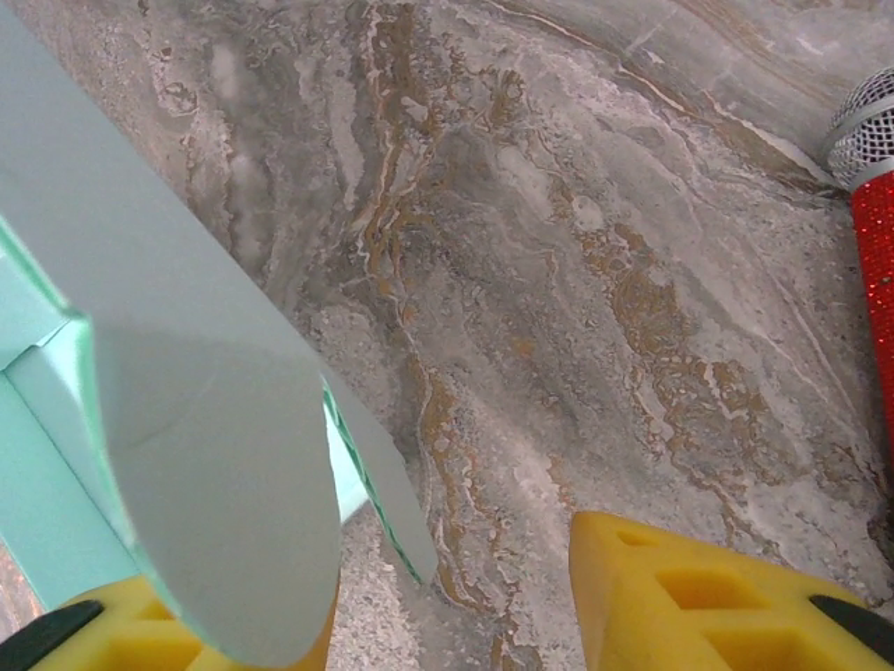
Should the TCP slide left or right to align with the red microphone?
right
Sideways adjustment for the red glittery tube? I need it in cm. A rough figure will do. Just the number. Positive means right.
15
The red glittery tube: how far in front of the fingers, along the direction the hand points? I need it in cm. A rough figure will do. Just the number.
12
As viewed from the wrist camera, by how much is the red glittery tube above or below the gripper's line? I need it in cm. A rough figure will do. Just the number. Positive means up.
1
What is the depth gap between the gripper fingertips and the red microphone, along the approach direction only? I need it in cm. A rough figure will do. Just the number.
14
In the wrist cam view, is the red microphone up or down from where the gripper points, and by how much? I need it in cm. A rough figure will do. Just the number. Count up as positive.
5
